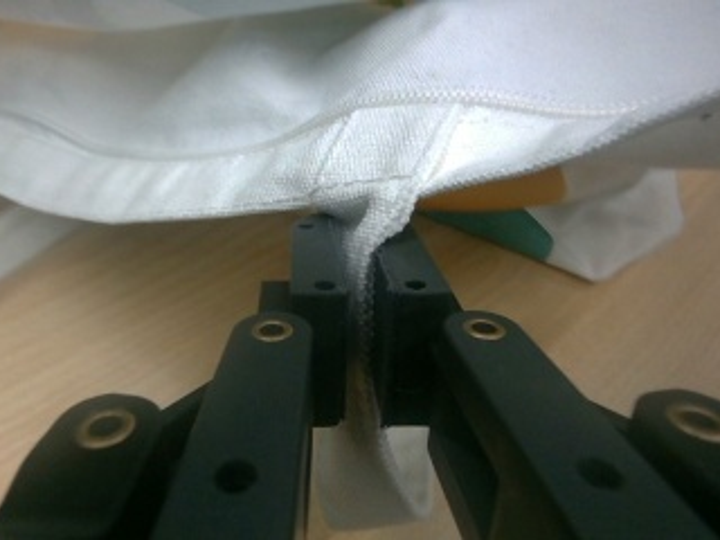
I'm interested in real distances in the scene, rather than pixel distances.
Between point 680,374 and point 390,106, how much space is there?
0.575ft

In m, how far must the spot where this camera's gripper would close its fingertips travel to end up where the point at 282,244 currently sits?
0.122

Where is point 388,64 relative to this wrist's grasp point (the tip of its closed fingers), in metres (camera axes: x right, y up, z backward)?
(0.012, 0.044, -0.009)

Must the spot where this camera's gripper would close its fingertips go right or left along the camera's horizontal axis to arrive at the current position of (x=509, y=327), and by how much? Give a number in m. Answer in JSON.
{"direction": "right", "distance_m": 0.029}

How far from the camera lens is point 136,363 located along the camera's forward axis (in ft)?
0.594

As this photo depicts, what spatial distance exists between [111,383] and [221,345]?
0.141 feet

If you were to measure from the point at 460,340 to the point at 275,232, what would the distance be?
166 millimetres

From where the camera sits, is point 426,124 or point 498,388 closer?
point 498,388

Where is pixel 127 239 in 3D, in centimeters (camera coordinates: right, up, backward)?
(-10.8, 1.4, -21.7)

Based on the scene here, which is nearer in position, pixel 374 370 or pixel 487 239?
pixel 374 370

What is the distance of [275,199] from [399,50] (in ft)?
0.152

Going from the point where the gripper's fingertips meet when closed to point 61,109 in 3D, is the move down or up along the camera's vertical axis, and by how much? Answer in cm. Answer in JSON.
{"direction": "up", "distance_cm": 6.3}

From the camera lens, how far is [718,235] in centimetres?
26.1

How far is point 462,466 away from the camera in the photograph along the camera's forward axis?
0.075 meters

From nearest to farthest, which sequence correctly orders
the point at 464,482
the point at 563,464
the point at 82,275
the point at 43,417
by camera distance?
the point at 563,464 → the point at 464,482 → the point at 43,417 → the point at 82,275

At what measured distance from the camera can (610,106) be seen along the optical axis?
0.340 feet

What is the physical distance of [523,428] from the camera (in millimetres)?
58

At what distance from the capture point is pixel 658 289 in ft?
0.770

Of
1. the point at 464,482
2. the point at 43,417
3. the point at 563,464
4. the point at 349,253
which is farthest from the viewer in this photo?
the point at 43,417

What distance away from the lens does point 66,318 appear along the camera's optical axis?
7.44 inches

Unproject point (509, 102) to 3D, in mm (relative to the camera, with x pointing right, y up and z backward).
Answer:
(31, 35, -104)

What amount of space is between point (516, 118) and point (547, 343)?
0.426 ft

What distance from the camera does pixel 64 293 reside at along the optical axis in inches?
7.72

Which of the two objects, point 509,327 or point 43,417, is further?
point 43,417

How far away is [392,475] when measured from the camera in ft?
0.330

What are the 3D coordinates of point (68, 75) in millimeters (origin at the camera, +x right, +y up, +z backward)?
(-122, 82, -193)

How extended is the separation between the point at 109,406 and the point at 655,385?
0.682 feet
